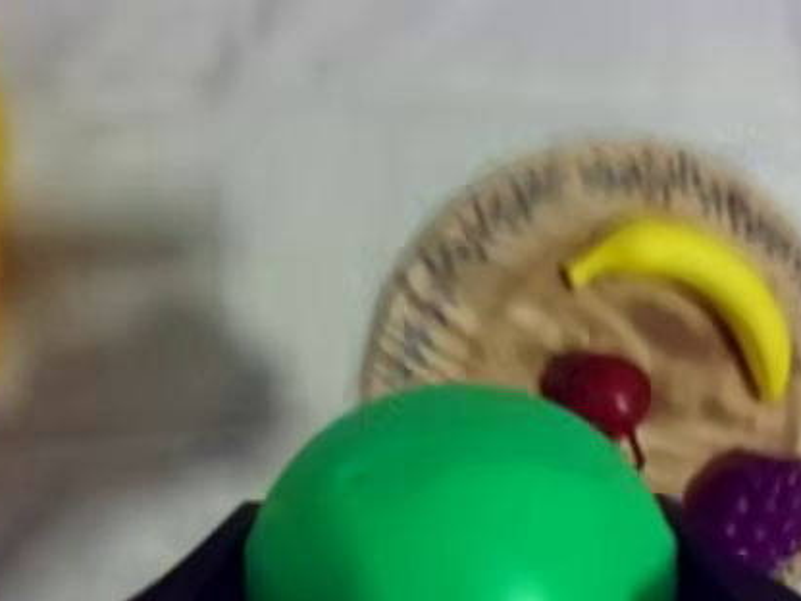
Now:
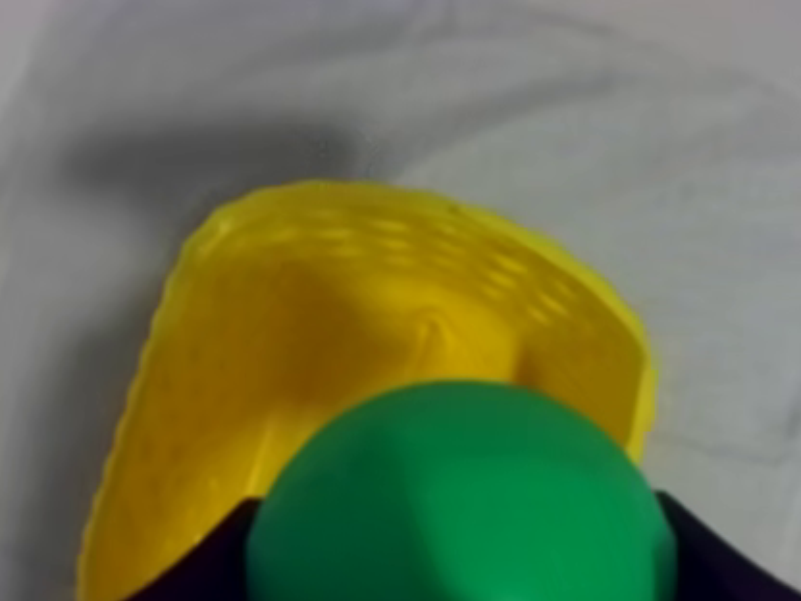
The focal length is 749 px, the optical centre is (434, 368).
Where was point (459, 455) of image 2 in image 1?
moved
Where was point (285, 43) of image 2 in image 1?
out of view
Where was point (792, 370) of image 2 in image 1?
[217, 33]
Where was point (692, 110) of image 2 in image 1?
out of view
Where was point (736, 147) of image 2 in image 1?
out of view
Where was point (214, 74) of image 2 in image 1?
out of view
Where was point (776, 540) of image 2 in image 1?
[243, 177]
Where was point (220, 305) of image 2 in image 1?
out of view
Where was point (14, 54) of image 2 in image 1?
out of view
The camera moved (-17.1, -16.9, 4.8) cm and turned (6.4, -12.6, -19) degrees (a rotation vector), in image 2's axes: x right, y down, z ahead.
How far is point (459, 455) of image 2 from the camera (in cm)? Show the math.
In image 1: it moved, so can't triangulate
Estimated depth ≈ 10.0 cm
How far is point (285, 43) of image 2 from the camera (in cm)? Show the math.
In image 1: out of view, so can't triangulate
Estimated depth ≈ 40.5 cm
